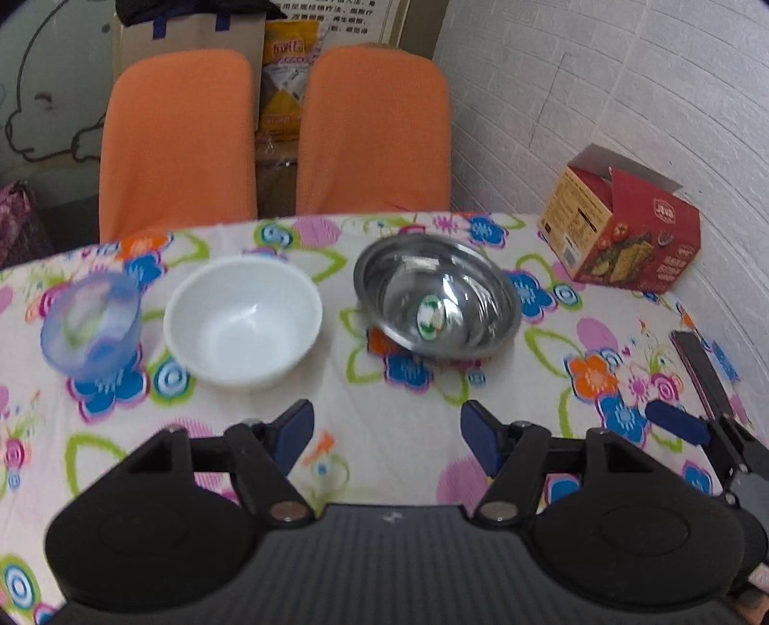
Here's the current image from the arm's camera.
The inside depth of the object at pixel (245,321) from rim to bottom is 1.8 inches.
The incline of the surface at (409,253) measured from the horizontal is 25 deg.
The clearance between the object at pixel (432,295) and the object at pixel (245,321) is 1.3 inches.
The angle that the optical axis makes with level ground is 47 deg.
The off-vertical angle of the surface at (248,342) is 89 deg.
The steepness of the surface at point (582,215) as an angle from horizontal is 89 deg.
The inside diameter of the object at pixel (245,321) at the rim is 4.1 inches.
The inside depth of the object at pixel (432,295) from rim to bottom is 1.4 inches.
